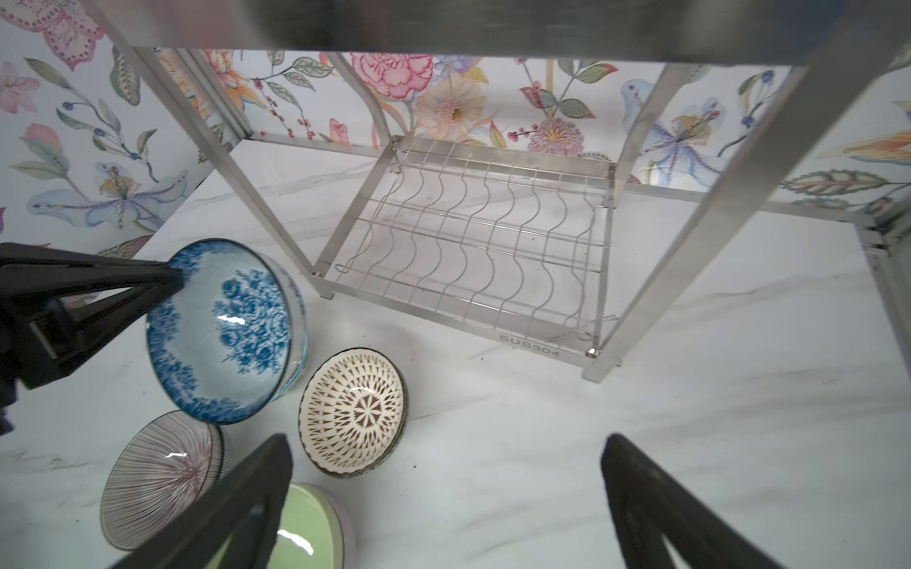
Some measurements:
- In this picture, how far from the camera is the brown lattice bowl at pixel (352, 411)? A rough figure will do.
- 37 cm
- More than 20 cm wide: is that true of the brown lattice bowl at pixel (352, 411)?
- no
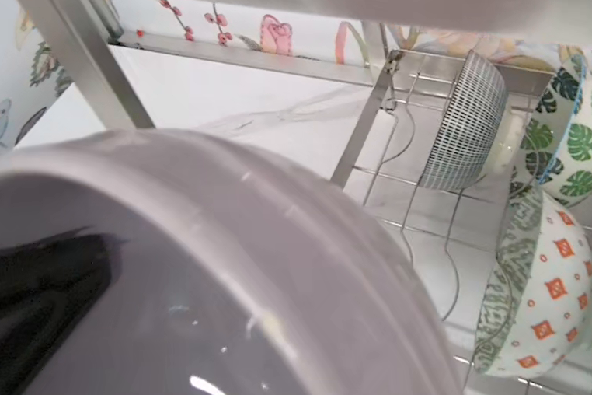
- In this picture, how far from the camera is the orange-and-green geometric bowl at pixel (541, 295)? A rough figure will do.
- 28 cm
